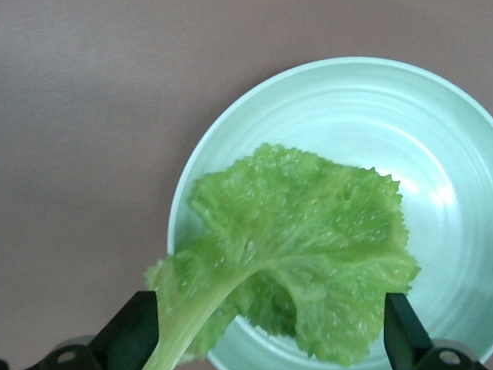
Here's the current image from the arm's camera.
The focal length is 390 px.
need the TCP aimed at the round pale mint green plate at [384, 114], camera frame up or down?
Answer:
up
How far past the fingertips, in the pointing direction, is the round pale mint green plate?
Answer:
6.3 centimetres
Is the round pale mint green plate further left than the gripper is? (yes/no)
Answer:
no
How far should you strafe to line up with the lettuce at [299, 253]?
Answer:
right 1.3 centimetres
